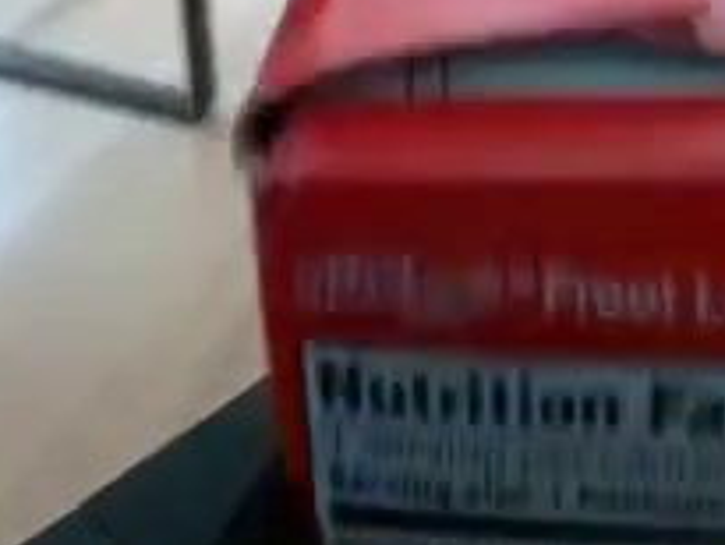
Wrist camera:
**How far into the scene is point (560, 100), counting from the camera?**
It's roughly 64 mm from the lens.

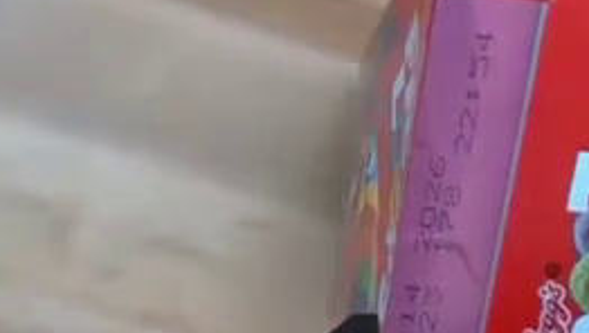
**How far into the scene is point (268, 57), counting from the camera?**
It's roughly 210 mm from the lens.

